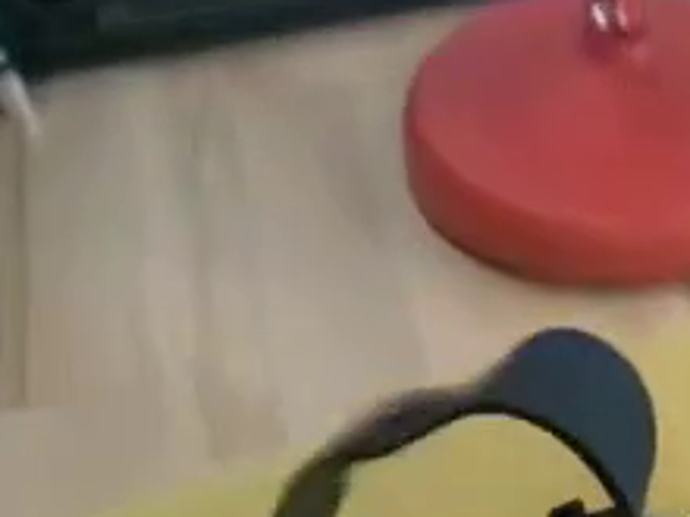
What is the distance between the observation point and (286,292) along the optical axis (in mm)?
345

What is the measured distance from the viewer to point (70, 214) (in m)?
0.387

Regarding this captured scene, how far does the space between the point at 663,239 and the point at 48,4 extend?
272 millimetres

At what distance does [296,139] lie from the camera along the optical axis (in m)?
0.402

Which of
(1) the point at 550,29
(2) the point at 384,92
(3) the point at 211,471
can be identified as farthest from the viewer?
(2) the point at 384,92

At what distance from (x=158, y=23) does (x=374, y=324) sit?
179 mm

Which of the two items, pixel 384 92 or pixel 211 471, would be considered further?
pixel 384 92

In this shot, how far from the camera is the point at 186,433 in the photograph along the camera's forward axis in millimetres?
310

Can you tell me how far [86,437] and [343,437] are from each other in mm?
77

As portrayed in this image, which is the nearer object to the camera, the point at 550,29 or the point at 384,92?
the point at 550,29

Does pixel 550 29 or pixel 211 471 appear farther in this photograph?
pixel 550 29

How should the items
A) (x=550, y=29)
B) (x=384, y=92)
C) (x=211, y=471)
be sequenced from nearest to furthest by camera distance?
(x=211, y=471) < (x=550, y=29) < (x=384, y=92)

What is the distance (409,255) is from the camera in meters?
0.350

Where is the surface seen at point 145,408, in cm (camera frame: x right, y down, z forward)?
(-5.8, 4.6, 31.9)

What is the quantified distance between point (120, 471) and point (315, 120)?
0.163 meters

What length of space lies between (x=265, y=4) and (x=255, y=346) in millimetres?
174

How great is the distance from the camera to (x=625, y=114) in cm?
34.5

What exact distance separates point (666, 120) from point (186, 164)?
176 mm

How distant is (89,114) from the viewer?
428 millimetres

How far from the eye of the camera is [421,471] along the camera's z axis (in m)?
0.283

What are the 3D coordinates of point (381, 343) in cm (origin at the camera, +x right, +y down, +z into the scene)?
(1.2, 2.7, 32.3)

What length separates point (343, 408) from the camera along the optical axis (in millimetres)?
307

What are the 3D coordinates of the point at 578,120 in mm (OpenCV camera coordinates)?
(80, -47, 346)
